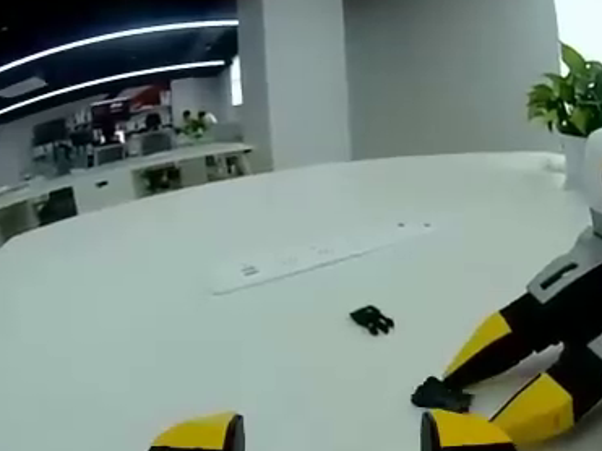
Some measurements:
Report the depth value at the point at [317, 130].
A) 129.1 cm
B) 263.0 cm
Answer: B
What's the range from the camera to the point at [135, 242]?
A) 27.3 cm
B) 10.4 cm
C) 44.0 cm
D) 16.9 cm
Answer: C
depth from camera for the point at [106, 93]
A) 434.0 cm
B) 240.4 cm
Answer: A
